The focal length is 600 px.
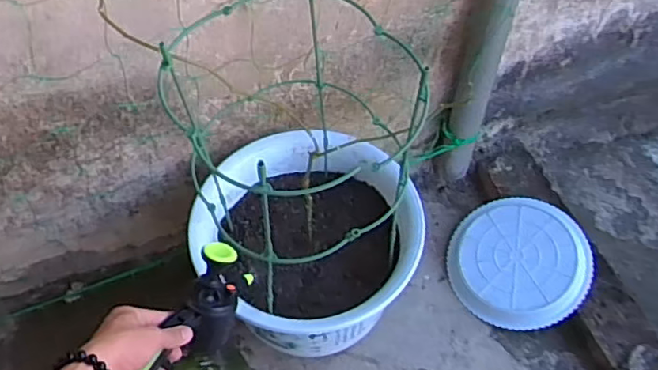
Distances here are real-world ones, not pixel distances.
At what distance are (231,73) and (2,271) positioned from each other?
54.4 cm

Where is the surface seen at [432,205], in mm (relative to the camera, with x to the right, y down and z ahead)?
(209, 40, 1214)

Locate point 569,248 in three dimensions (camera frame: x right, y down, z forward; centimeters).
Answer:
(42.2, 11.2, 105.9)

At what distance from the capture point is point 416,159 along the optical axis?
1199 mm

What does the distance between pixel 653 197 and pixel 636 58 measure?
29.2 cm

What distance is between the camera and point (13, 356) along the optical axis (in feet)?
3.344

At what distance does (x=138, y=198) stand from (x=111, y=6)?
0.387 m

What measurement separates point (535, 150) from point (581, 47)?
22.9 cm

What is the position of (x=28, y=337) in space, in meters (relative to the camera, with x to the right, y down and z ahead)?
(-0.514, 0.261, 1.036)

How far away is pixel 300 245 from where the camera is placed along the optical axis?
0.930 metres

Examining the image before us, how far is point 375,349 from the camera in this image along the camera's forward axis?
1.025 metres

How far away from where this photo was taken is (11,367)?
1.012 m

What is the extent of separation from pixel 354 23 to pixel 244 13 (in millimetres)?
170

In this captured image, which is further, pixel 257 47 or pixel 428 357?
pixel 428 357

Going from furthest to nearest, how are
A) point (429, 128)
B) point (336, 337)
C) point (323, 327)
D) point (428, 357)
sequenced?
point (429, 128) > point (428, 357) > point (336, 337) > point (323, 327)

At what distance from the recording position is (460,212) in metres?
1.191

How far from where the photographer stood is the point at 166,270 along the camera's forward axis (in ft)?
3.776

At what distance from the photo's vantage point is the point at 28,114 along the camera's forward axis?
0.803 meters

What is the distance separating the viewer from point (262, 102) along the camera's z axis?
3.092 ft

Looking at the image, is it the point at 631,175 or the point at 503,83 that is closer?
the point at 503,83

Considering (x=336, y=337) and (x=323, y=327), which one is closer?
(x=323, y=327)

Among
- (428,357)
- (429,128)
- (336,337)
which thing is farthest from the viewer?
(429,128)

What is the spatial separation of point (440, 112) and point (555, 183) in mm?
319
